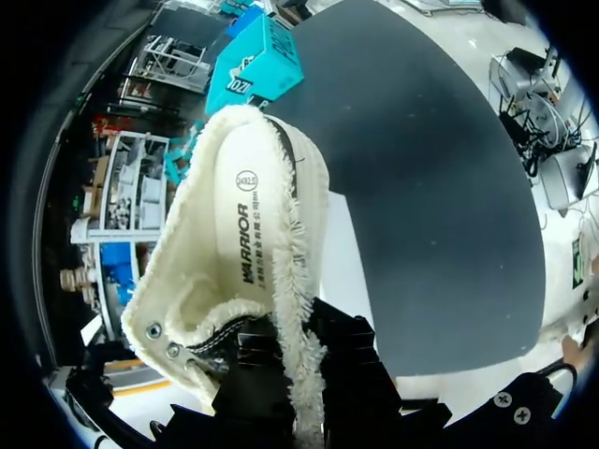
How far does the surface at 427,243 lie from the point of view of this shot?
285 mm

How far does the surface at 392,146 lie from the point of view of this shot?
319 mm

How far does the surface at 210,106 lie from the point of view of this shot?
472 mm

